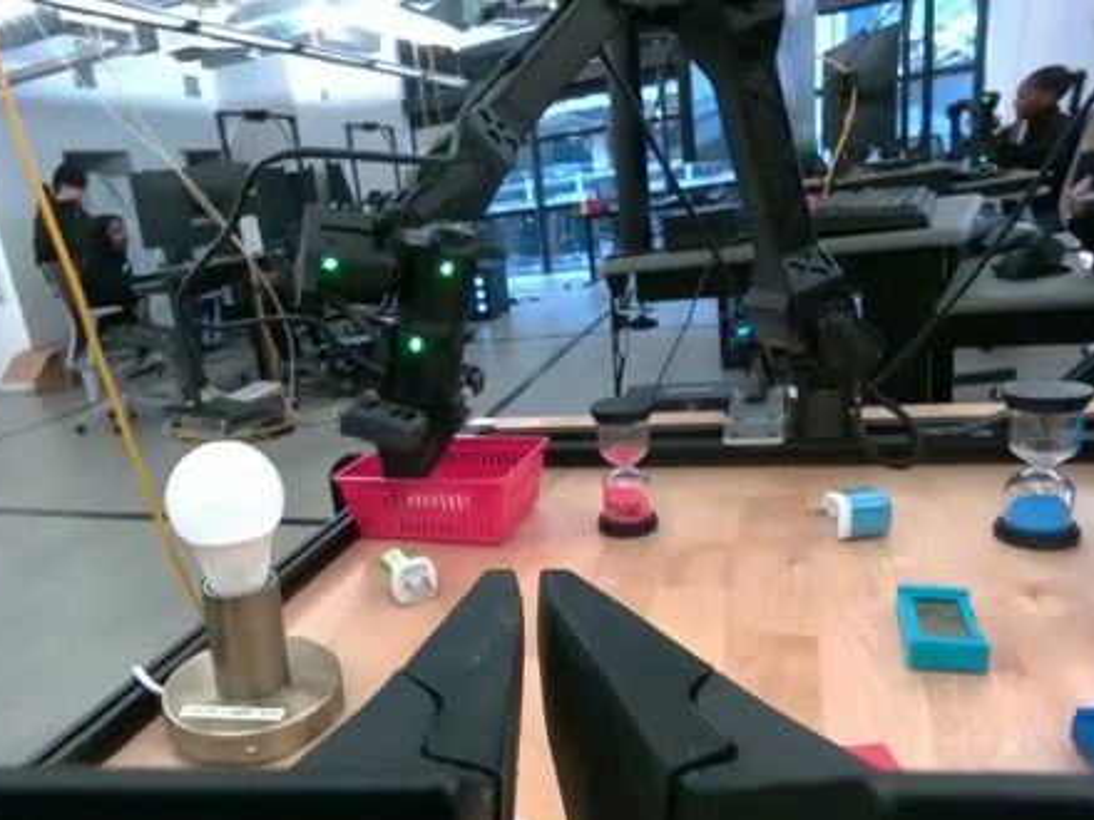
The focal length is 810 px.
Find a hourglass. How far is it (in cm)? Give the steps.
Position in the image: (1045, 406)
Endpoints: (1039, 548), (1048, 382)
Apparent size = √((1048 - 1039)² + (548 - 382)²) = 166 px
Real size ≈ 10.4 cm
Distance from the camera = focal length · real size / apparent size = 810 · 10.4 / 166 = 50.7 cm
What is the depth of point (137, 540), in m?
3.083
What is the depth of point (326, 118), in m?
5.117
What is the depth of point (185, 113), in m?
5.009
